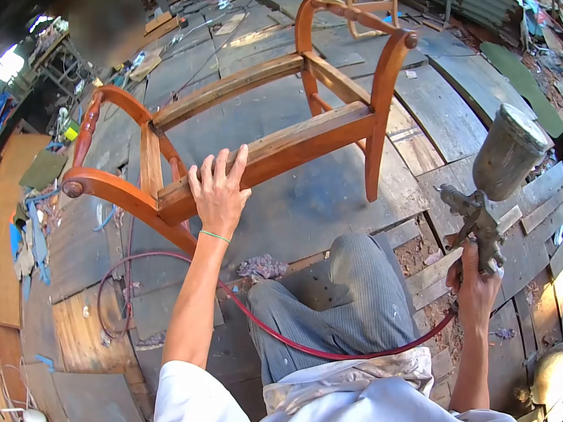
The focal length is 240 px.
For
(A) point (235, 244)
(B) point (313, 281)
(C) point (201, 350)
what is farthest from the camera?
(A) point (235, 244)

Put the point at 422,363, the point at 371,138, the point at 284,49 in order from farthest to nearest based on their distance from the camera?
the point at 284,49, the point at 371,138, the point at 422,363

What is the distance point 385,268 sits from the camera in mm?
482

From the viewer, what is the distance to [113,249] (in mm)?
929

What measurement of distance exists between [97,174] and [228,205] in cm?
23.1

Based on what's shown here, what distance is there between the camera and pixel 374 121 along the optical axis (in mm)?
460

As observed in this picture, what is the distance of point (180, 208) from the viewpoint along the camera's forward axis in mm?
423

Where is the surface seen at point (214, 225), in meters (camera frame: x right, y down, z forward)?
(-0.115, 0.024, 0.406)

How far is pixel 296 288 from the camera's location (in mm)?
736

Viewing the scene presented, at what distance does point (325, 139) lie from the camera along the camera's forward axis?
44.6 centimetres

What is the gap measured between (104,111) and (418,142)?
2.32m

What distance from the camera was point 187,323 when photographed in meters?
0.31

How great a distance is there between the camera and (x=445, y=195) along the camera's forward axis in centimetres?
27.8

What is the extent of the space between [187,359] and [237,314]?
456 millimetres

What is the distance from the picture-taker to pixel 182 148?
1.05m

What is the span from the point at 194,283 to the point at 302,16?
69.6cm

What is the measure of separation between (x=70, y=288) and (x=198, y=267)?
4.002 ft

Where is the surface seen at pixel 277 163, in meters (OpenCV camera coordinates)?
(-0.007, -0.089, 0.450)

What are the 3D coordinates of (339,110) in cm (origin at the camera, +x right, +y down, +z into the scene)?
(11.8, -20.2, 45.2)

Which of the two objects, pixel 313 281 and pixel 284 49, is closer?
pixel 313 281

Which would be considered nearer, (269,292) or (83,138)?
(83,138)

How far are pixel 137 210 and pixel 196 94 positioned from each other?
39.0cm
